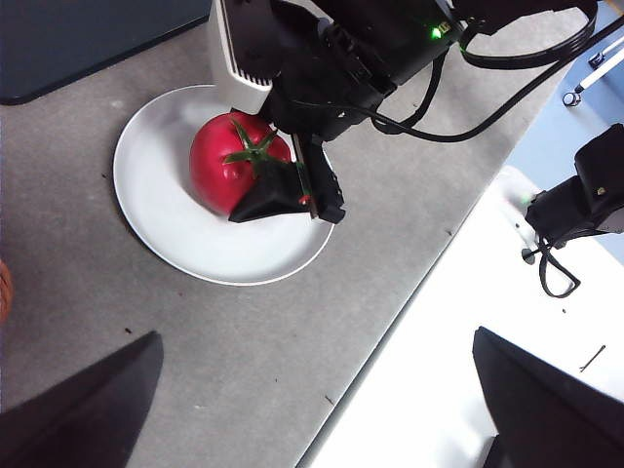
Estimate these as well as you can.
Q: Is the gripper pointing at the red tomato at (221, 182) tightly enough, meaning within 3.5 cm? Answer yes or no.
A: No.
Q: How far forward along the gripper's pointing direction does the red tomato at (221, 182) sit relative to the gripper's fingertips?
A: Measured along the approach axis, the fingertips are short of the red tomato at (221, 182) by 21.9 cm.
